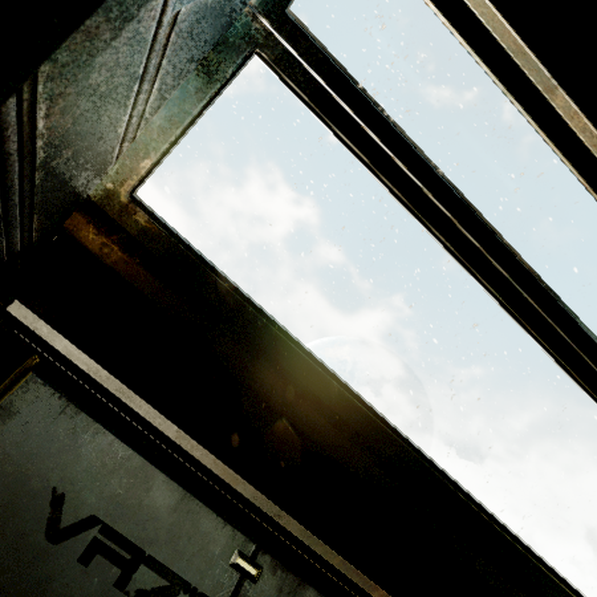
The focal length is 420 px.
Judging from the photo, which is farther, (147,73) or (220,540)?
(220,540)

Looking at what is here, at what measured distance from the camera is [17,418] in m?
1.37

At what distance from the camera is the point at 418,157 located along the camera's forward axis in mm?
1272

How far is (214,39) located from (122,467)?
1.41m

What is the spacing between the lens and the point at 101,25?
696 millimetres

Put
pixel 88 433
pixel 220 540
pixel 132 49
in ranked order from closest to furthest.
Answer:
pixel 132 49 → pixel 88 433 → pixel 220 540

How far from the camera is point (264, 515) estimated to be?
168 cm

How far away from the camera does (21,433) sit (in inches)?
53.8

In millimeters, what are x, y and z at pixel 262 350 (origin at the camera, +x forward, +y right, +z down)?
(1486, -126, 175)

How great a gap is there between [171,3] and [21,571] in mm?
1567

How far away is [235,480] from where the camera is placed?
163 centimetres

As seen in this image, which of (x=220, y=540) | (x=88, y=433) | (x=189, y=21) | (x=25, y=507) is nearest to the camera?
(x=189, y=21)

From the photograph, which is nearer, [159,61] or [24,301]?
[159,61]

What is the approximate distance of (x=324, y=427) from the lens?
158 cm

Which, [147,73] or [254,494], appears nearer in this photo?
[147,73]

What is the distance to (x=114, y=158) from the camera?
49.2 inches

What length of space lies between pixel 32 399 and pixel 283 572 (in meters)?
1.11

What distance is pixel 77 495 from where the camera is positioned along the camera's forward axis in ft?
4.59

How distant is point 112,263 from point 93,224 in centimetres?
14

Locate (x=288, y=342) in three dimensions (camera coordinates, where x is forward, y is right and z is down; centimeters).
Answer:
(148, -3, 15)

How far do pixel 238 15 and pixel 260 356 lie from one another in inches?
42.0

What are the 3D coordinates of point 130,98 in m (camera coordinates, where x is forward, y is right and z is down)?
(1.02, -0.42, -0.50)

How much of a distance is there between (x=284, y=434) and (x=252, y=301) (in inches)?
20.3
